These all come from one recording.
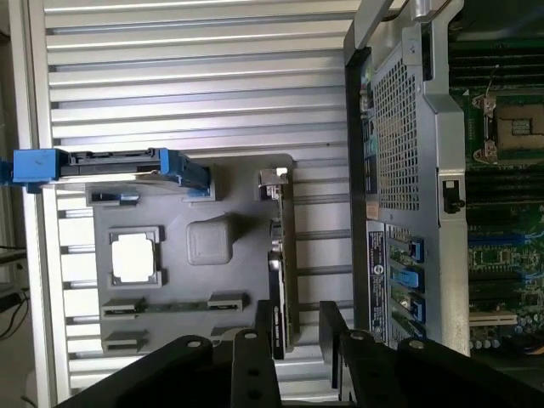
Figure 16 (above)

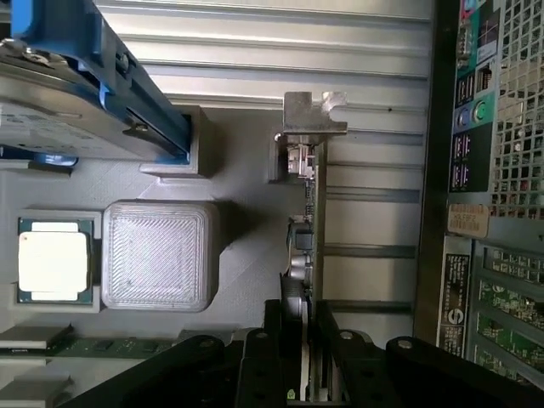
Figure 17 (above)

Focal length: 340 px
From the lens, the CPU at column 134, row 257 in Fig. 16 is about 0.35 m away.
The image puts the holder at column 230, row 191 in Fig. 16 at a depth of 0.36 m.
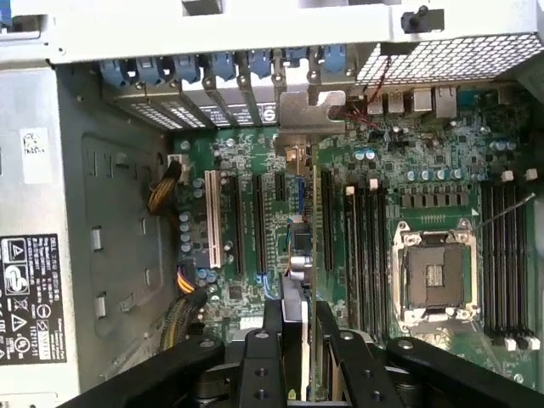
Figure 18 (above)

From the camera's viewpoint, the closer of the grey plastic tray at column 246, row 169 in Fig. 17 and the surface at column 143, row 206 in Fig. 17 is the surface at column 143, row 206 in Fig. 17.
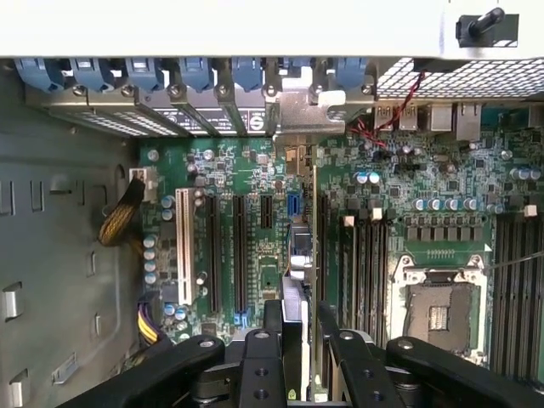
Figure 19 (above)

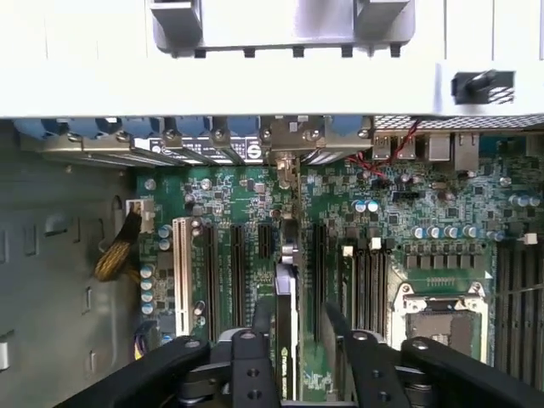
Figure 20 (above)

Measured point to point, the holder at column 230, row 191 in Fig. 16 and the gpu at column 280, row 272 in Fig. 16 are 0.11 m apart.
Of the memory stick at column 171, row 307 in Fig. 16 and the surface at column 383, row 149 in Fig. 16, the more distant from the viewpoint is the memory stick at column 171, row 307 in Fig. 16.
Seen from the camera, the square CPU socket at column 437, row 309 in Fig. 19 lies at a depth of 0.26 m.
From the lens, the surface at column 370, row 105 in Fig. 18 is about 0.28 m away.
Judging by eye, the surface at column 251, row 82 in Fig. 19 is 0.13 m from the camera.
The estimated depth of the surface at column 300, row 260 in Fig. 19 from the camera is 0.15 m.
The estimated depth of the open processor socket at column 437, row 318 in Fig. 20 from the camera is 0.26 m.
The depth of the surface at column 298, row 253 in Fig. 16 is 0.37 m.
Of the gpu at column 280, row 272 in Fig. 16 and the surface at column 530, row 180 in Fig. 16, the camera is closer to the gpu at column 280, row 272 in Fig. 16.
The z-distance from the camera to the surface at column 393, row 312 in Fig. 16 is 0.34 m.
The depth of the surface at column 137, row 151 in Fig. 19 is 0.25 m.
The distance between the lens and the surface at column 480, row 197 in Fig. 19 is 0.26 m.
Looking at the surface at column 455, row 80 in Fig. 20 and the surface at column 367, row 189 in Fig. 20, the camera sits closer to the surface at column 455, row 80 in Fig. 20.
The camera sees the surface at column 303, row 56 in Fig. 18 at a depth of 0.19 m.
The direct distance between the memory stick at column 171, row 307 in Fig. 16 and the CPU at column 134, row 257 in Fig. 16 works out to 0.06 m.
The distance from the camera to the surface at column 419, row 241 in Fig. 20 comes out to 0.25 m.
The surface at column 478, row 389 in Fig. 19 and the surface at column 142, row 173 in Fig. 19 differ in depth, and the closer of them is the surface at column 478, row 389 in Fig. 19.
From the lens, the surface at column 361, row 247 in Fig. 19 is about 0.25 m away.
